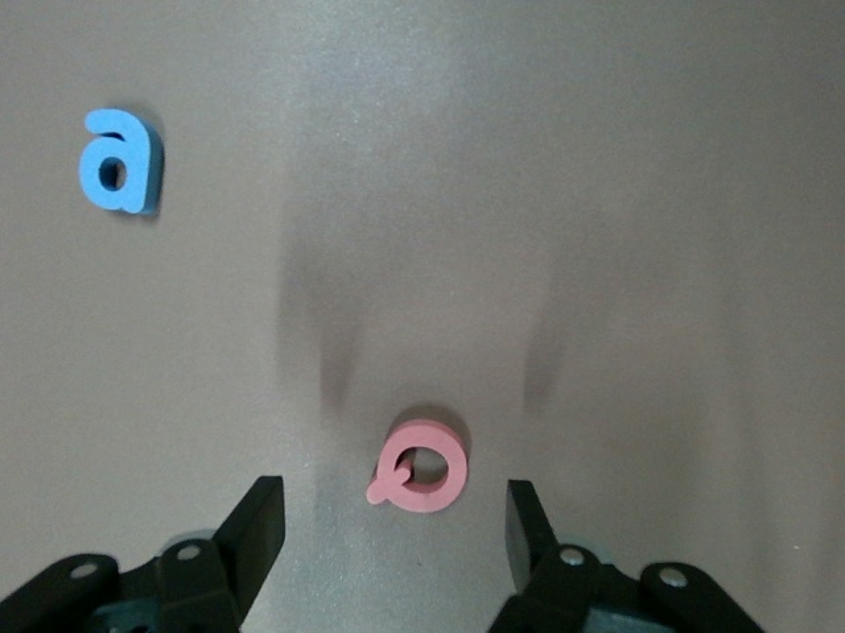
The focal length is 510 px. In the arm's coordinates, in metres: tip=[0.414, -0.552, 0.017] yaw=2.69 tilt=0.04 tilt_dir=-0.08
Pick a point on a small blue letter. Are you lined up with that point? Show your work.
Small blue letter: at (127, 150)
Going straight down, the gripper lands at: (399, 492)
Gap right in the picture ≈ -0.087 m
Gap up in the picture ≈ 0.120 m
Picture right, in the arm's axes = (cos(yaw), sin(yaw)) = (cos(2.69), sin(2.69)) = (-0.900, 0.436)
Picture up, in the arm's axes = (-sin(yaw), cos(yaw)) = (-0.436, -0.900)
Move = gap right × picture right + gap up × picture up = -0.087 × (-0.900, 0.436) + 0.120 × (-0.436, -0.900) = (0.026, -0.146) m
New position = tip + move = (0.414, -0.552) + (0.026, -0.146) = (0.440, -0.698) m
Distance to move = √(0.026² + (-0.146)²) = 0.148 m
Lined up (within 0.02 m)? 0.148 ≥ 0.02, so no
